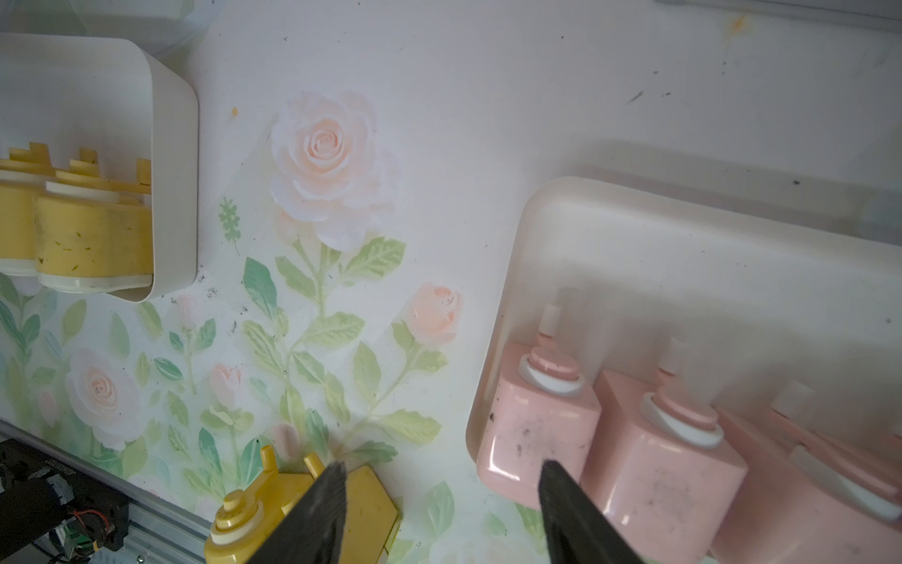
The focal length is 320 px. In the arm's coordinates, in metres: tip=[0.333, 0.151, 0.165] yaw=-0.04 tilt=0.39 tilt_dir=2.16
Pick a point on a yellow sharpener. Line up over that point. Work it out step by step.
Yellow sharpener: at (252, 512)
Spot straight below the gripper: (487, 347)
Gap right in the image: about -0.177 m
Gap up in the image: about -0.130 m
Image right, in the arm's axes = (cos(yaw), sin(yaw)) = (cos(-0.04), sin(-0.04)) = (0.999, -0.040)
Image up, in the arm's axes = (-sin(yaw), cos(yaw)) = (0.040, 0.999)
Move = gap right * image right + gap up * image up = -0.177 * (0.999, -0.040) + (-0.130) * (0.040, 0.999) = (-0.182, -0.123) m
New position = tip + move = (0.333, 0.151) + (-0.182, -0.123) = (0.151, 0.028) m
Distance to move = sqrt((-0.182)^2 + (-0.123)^2) = 0.220 m
Lined up before moving (within 0.02 m)? 0.220 >= 0.02, so no
